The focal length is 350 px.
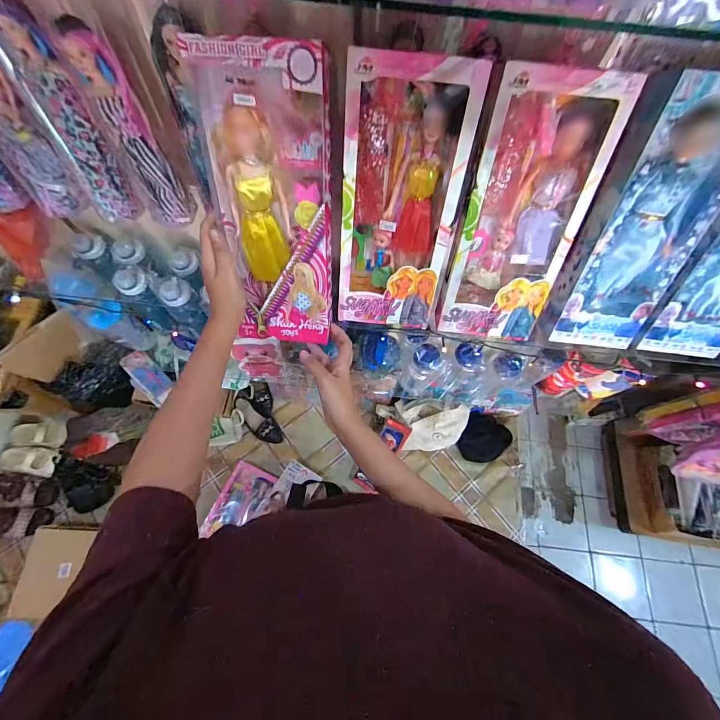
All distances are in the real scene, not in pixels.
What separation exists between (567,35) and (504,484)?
1364 millimetres

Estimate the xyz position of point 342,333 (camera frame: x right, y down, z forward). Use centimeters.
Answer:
(-2.6, -4.0, 51.5)

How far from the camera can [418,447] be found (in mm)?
1363

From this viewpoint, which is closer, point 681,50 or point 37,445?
point 681,50

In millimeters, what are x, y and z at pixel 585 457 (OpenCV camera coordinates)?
(908, 393, 1393)

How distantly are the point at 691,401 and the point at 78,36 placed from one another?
123.4cm

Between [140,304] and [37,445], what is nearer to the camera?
[140,304]

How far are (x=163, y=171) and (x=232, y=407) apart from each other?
1030 millimetres

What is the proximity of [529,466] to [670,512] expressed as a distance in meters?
0.43

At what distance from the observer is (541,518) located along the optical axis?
4.351 ft

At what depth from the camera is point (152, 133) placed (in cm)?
48.9

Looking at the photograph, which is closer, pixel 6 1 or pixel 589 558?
pixel 6 1

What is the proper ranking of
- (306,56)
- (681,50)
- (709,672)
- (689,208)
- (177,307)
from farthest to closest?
1. (709,672)
2. (177,307)
3. (689,208)
4. (681,50)
5. (306,56)

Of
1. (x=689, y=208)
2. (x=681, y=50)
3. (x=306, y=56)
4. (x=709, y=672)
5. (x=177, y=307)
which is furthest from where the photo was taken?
(x=709, y=672)

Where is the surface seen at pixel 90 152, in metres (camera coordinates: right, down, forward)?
(-0.402, -0.309, 0.516)

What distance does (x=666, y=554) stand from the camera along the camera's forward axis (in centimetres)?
125.1

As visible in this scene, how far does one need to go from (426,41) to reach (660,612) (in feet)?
5.99

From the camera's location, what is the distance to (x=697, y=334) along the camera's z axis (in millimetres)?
504

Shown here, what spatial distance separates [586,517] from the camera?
1.33 meters

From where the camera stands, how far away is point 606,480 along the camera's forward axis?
1.32 meters

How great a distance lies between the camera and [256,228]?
17.12 inches

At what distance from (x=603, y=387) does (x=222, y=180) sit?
0.91m

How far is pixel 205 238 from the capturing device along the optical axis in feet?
1.41
